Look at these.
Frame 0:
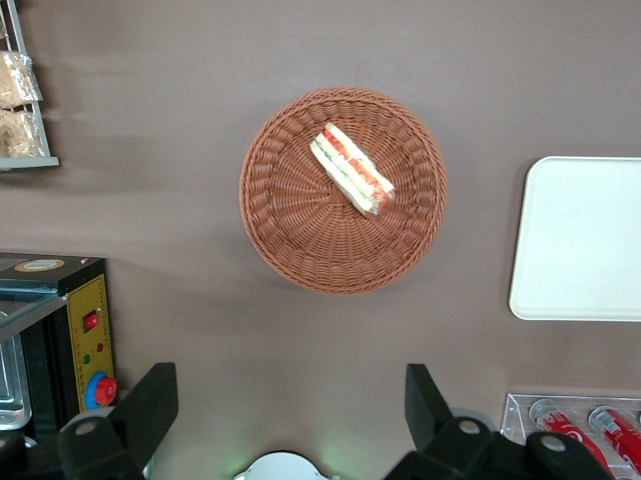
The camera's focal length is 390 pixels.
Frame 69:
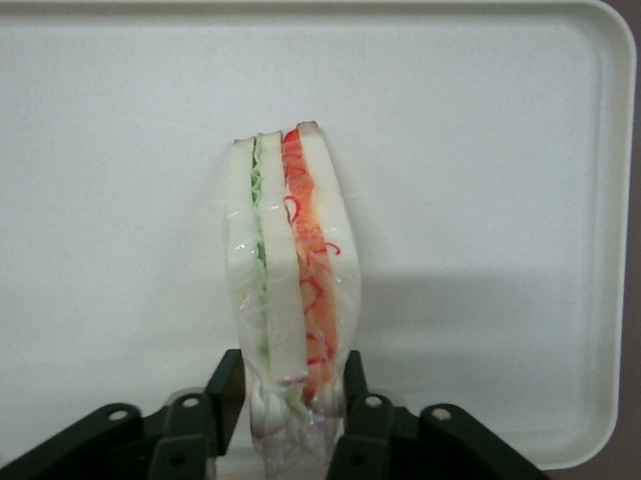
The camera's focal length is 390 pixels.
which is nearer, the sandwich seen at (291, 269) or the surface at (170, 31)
the sandwich seen at (291, 269)
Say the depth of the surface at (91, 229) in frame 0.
about 24.5 inches
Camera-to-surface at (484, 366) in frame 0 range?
about 26.5 inches
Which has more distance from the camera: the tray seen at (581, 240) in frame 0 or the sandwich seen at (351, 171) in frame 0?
the tray
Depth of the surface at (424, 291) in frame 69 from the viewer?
about 8.8 inches
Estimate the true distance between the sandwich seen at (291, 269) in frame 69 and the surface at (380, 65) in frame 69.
about 5.4 inches
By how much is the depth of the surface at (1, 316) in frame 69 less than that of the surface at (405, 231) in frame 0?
15.0 inches
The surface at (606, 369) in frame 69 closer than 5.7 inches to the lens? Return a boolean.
false
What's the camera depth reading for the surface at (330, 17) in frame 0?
about 21.3 inches
